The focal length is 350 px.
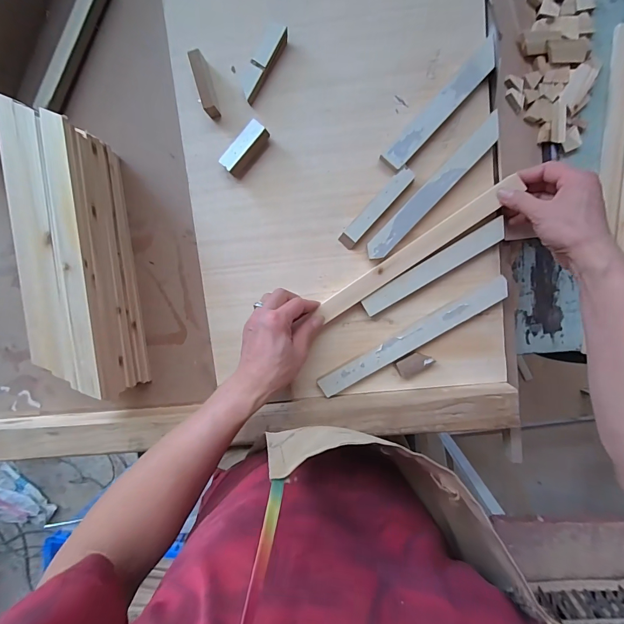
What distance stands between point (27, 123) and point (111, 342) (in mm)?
286

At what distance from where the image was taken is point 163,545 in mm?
360

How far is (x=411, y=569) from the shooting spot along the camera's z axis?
243 mm

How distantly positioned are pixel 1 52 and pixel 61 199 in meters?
0.245

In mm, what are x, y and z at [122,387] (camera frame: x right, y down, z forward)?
(-269, 108, 493)

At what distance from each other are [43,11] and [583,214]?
0.751m

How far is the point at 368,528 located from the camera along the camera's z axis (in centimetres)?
28.6

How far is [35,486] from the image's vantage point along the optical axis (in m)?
1.518

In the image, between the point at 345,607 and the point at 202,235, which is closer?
the point at 345,607

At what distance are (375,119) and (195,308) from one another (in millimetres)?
376

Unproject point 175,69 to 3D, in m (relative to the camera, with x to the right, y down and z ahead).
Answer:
(-0.191, -0.339, 0.485)

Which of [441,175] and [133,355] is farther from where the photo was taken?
[133,355]

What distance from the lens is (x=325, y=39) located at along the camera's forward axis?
46.9 centimetres

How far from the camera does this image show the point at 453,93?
447mm

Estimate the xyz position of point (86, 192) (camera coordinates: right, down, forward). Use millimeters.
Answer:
(-284, -151, 437)

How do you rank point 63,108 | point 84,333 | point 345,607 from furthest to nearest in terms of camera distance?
point 63,108
point 84,333
point 345,607

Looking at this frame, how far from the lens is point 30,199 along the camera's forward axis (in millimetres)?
441

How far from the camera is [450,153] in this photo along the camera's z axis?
1.517 ft

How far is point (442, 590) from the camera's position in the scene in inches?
8.89

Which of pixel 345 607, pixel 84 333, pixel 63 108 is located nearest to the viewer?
pixel 345 607

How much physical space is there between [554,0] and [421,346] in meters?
0.500

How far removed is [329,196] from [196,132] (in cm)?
21.0

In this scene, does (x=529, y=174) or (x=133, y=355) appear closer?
(x=529, y=174)
